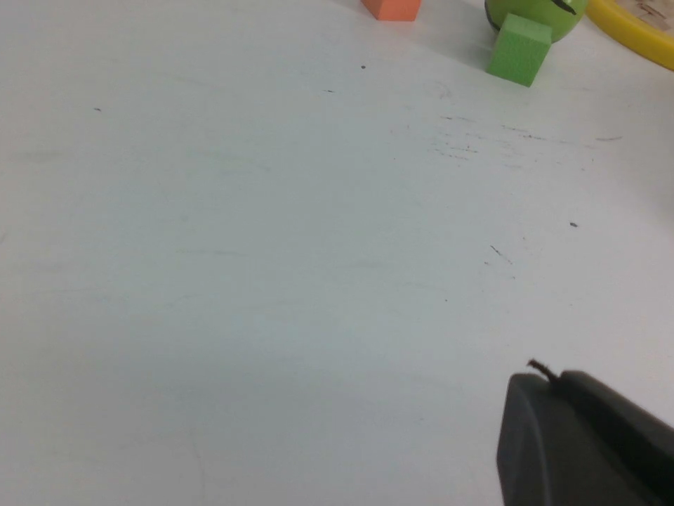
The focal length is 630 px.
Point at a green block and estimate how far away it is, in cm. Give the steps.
Location: (524, 36)
Opposite edges: (496, 42), (543, 58)
Span in the image = √((543 − 496)² + (58 − 42)²) = 50 px
Real span ≈ 3.5 cm
Depth = focal length × real span / span in the image = 630 × 3.5 / 50 = 44.1 cm
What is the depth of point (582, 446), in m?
0.092
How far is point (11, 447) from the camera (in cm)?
20.6
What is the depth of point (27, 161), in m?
0.304
